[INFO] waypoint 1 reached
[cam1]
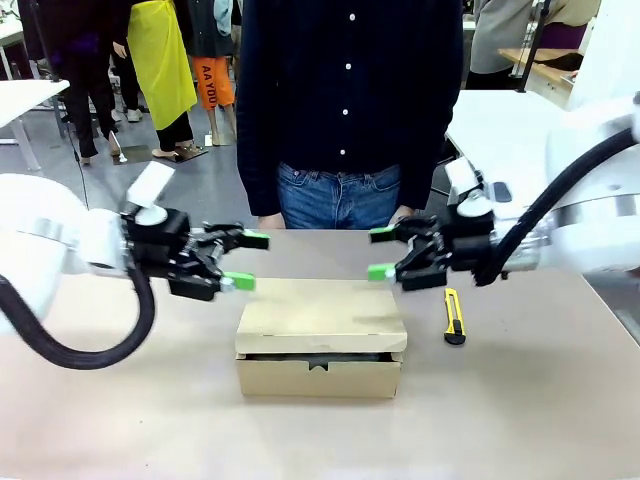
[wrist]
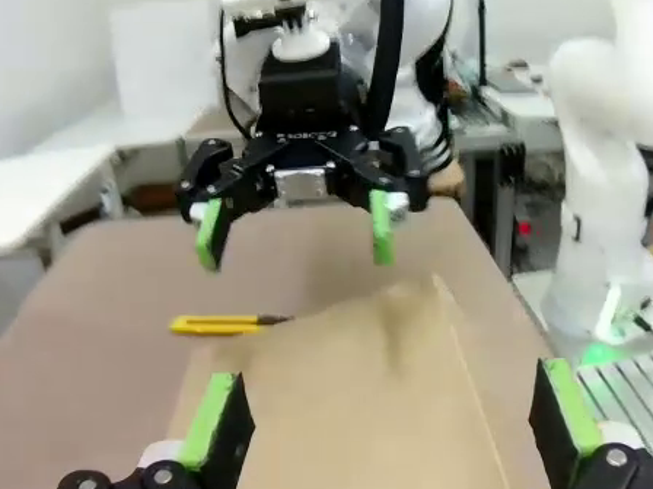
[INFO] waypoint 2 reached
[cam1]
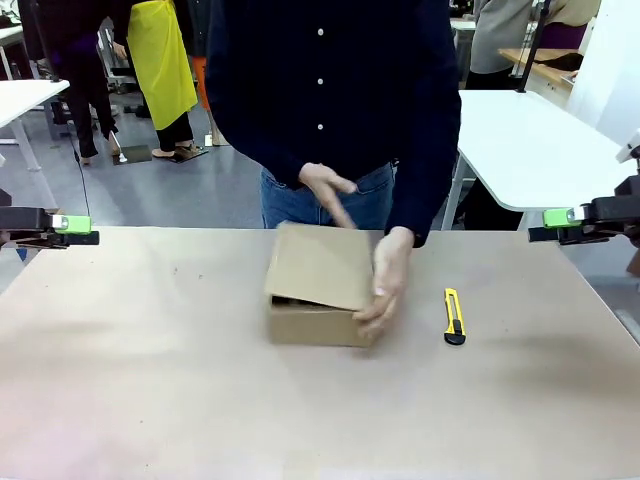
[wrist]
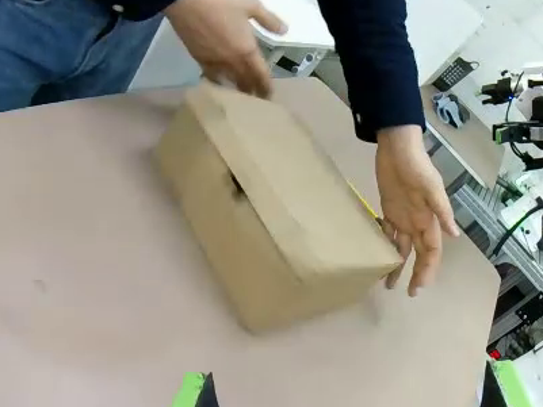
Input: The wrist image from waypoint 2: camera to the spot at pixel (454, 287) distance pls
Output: 0.777 m
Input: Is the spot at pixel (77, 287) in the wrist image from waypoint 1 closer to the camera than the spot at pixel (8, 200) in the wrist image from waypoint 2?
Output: no
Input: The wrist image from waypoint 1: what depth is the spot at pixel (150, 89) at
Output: 1.894 m
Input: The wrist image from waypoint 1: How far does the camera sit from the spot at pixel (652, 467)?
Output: 0.090 m
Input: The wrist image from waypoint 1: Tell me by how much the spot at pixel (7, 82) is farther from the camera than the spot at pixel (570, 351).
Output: 1.234 m
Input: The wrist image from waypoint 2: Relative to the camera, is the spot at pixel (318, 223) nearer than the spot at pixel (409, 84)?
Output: yes
